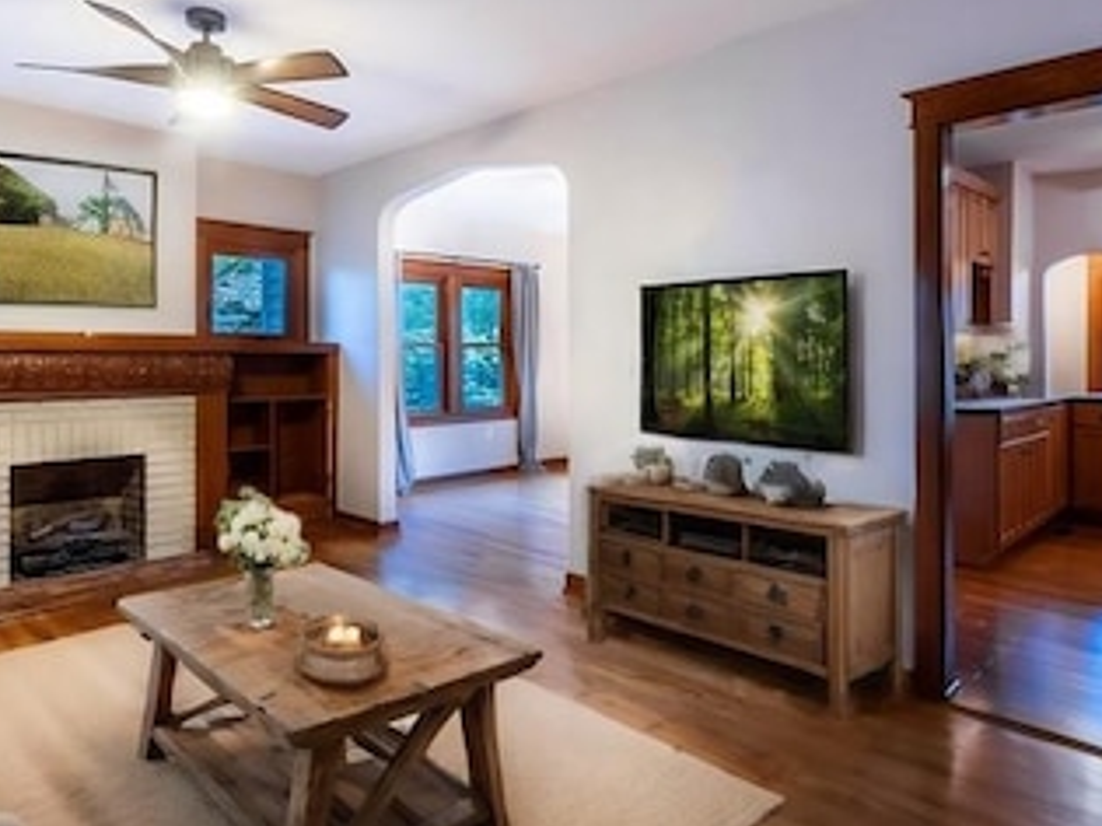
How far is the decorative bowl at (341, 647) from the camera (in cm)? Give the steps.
Endpoints: (297, 660), (385, 660)
Real span ~ 22.0 cm
Apparent span = 385 - 297 = 88 px
Focal length ~ 850 px
Depth = focal length * real span / apparent span = 850 * 22.0 / 88 = 212.5 cm
